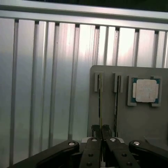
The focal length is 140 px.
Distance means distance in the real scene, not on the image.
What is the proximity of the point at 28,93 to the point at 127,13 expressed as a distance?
253 mm

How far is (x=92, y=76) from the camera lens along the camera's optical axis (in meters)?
0.27

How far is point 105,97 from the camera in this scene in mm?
266

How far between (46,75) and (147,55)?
20.7cm

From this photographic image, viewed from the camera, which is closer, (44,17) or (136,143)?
(136,143)

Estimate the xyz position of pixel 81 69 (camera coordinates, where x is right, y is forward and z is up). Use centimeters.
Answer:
(-0.5, 27.6, 2.8)

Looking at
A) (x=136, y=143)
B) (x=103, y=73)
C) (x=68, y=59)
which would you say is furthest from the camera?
(x=68, y=59)

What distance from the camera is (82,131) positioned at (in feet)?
0.91

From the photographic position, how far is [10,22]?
0.926 ft

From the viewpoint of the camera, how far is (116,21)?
0.27 m

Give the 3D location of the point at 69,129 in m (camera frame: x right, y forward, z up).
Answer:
(-0.029, 0.283, -0.093)

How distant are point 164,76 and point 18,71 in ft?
0.96

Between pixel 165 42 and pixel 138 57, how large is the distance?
65 millimetres

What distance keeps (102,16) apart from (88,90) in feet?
0.49

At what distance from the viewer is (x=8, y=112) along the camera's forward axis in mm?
289

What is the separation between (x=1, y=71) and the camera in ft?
0.94

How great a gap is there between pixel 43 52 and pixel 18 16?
0.281ft

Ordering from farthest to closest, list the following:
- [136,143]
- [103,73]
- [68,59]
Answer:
[68,59] → [103,73] → [136,143]

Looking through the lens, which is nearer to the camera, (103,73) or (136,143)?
(136,143)

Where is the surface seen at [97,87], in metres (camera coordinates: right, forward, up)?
(0.025, 0.250, -0.006)

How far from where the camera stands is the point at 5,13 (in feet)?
0.92

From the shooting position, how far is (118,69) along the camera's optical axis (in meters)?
0.26
